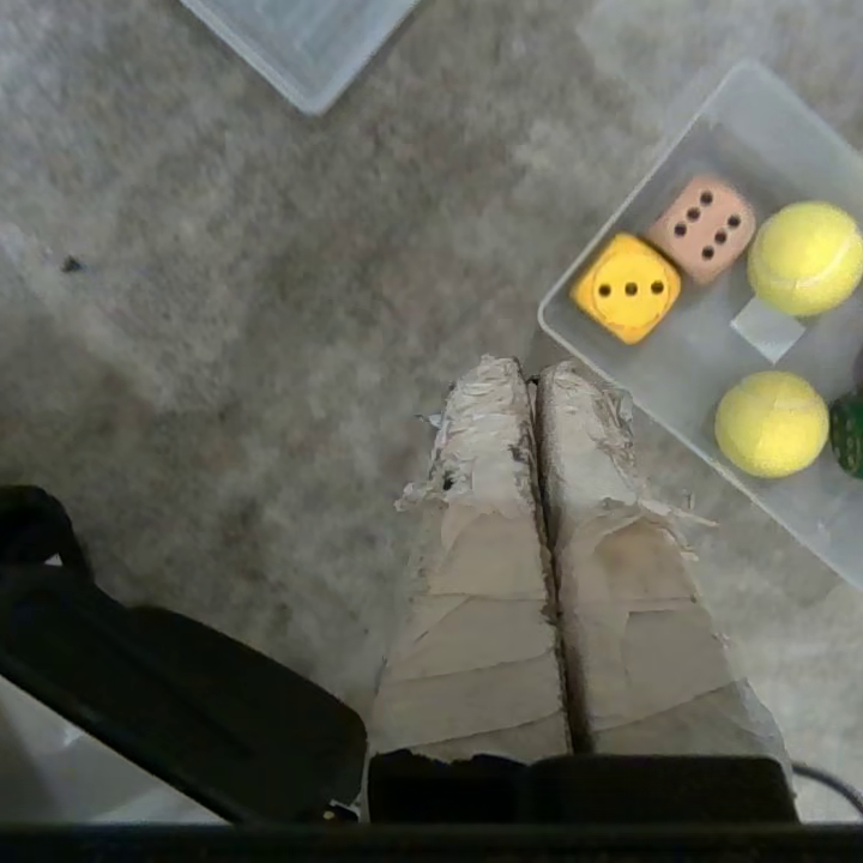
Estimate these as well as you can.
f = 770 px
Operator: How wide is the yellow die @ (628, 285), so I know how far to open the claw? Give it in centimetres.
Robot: 5.1 cm
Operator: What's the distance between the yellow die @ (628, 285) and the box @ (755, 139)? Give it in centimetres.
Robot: 10.2 cm
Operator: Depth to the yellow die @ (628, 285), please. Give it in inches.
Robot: 17.5 in
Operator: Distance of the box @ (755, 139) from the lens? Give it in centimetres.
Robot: 41.9 cm
